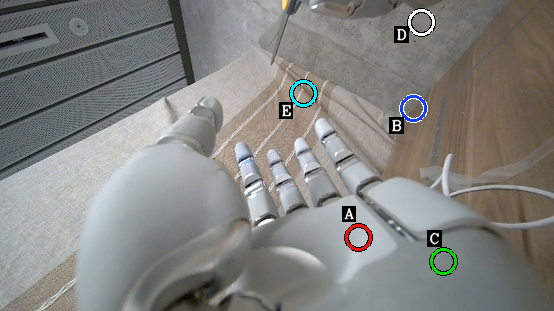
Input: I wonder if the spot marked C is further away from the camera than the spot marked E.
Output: nope
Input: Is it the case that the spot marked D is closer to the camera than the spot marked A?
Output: nope
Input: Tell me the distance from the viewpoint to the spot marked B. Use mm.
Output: roughly 847 mm
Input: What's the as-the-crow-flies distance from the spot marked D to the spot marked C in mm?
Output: roughly 921 mm
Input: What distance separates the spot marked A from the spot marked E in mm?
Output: roughly 916 mm
